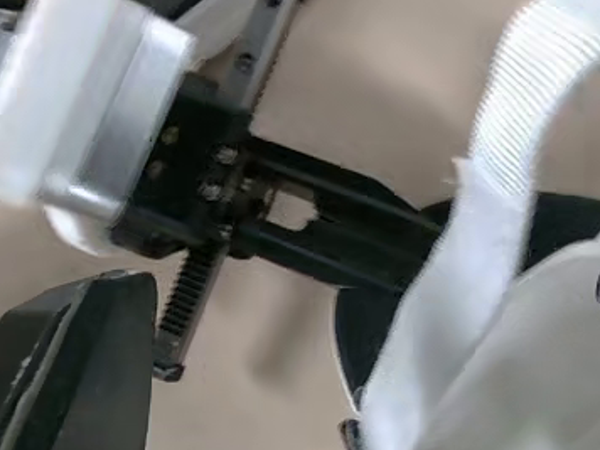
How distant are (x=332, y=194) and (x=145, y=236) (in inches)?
1.99

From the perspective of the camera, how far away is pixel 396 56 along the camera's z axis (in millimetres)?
259

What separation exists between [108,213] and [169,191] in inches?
1.03

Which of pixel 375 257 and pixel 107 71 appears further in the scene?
pixel 375 257

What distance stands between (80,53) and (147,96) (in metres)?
0.015

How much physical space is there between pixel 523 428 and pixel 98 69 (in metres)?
0.115

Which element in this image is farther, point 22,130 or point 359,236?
point 359,236

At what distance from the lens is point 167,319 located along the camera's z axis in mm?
187

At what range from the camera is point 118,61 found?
12.9 cm

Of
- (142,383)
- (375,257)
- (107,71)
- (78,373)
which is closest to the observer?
(78,373)

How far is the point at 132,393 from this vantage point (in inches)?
3.49

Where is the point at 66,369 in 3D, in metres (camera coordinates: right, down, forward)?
(-0.024, 0.015, 0.067)

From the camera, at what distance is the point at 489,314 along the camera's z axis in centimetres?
11.4

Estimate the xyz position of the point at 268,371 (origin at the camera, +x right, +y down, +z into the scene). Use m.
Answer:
(-0.012, 0.054, 0.245)

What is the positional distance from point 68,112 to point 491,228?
0.262 ft

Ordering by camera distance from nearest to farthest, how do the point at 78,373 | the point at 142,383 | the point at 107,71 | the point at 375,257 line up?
the point at 78,373 < the point at 142,383 < the point at 107,71 < the point at 375,257

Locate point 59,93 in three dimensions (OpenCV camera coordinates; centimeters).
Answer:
(-4.4, -2.4, 12.3)

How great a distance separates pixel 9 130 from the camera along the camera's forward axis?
12.0 cm

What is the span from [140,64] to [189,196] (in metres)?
0.041

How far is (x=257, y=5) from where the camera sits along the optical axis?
0.597 ft

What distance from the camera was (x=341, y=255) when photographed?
0.175 m

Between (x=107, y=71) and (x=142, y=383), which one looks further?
(x=107, y=71)

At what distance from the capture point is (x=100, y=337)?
0.243ft
